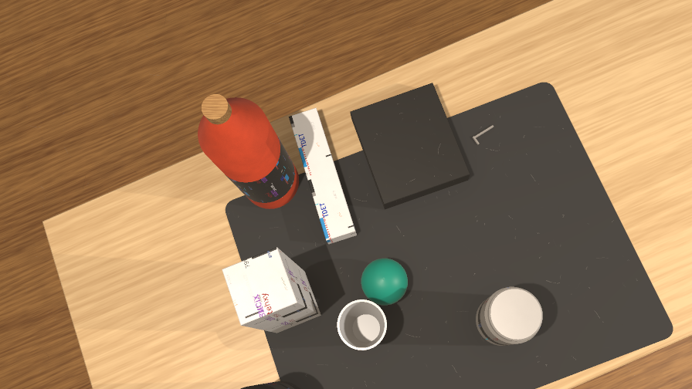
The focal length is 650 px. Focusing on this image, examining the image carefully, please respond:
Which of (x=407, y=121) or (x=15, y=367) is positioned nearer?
(x=407, y=121)

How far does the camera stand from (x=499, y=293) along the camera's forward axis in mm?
810

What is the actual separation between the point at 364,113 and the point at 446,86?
0.143 metres

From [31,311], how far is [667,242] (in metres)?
1.503

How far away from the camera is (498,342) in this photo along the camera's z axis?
0.856 m

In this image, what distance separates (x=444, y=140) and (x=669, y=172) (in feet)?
1.108

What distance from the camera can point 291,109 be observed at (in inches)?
69.37

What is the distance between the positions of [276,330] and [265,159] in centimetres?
26.3

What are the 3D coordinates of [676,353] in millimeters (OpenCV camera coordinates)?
(775, 372, 1521)

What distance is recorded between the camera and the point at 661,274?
3.052ft

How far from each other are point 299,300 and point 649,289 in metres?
0.512

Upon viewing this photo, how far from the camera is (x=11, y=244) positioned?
1738mm

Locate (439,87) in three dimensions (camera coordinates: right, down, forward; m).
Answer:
(0.148, -0.170, 1.031)

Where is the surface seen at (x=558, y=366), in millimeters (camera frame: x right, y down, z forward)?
(298, 241, 911)

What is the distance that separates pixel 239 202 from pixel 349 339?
283mm

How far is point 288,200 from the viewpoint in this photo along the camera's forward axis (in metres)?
0.998

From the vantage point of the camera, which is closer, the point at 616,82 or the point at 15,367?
the point at 616,82

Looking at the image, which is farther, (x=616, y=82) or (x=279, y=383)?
(x=616, y=82)

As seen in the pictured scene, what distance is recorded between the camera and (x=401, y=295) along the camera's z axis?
35.86 inches

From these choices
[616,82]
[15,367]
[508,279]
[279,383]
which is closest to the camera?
[279,383]

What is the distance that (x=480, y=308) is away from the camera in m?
0.889

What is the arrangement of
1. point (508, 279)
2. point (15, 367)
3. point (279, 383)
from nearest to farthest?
point (279, 383), point (508, 279), point (15, 367)

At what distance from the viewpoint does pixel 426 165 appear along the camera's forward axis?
965 mm
